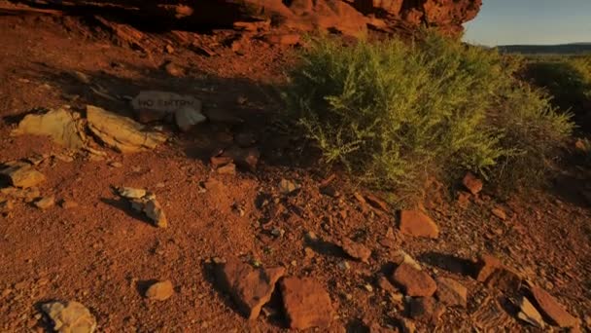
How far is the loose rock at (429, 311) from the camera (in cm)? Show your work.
Opposite edges: (408, 310), (444, 310)
Real size ≈ 21.9 cm
Apparent size = 444 - 408 = 36 px
Focal length ≈ 470 px
Depth = focal length × real size / apparent size = 470 × 21.9 / 36 = 285.9 cm
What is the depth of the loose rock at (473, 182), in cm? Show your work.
Opposite edges: (464, 174), (481, 191)
Real size ≈ 22.0 cm
Apparent size = √((481 - 464)² + (191 - 174)²) = 24 px
Depth = focal length × real size / apparent size = 470 × 22.0 / 24 = 430.8 cm
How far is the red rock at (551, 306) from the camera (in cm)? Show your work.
Opposite edges: (530, 286), (572, 326)
Real size ≈ 38.8 cm
Apparent size = √((572 - 530)² + (326 - 286)²) = 58 px
Depth = focal length × real size / apparent size = 470 × 38.8 / 58 = 314.4 cm
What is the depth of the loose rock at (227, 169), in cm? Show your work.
Opposite edges: (216, 169), (235, 169)
Real size ≈ 16.0 cm
Apparent size = 235 - 216 = 19 px
Depth = focal length × real size / apparent size = 470 × 16.0 / 19 = 395.8 cm
